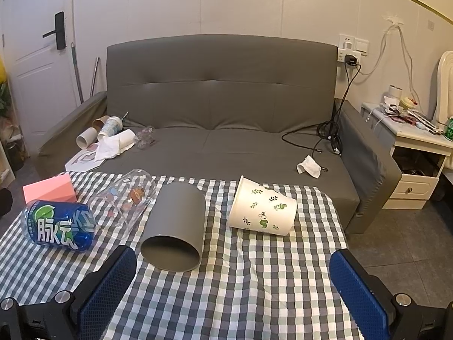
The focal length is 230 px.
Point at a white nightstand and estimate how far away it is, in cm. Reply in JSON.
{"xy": [404, 146], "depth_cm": 83.7}
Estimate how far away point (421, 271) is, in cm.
75.2
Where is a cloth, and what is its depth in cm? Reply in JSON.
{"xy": [253, 333], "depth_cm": 20.3}
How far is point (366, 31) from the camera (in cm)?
87.2
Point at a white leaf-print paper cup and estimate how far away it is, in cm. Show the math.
Position in the image: (262, 209)
Opposite edges: (233, 200), (294, 219)
Apparent size = sqrt((294 - 233)^2 + (219 - 200)^2) = 64 px
Actual size: about 8.2 cm
Depth = focal length * actual size / apparent size = 230 * 8.2 / 64 = 29.5 cm
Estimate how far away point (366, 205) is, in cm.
70.6
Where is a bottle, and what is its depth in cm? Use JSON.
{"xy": [63, 224], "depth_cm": 23.6}
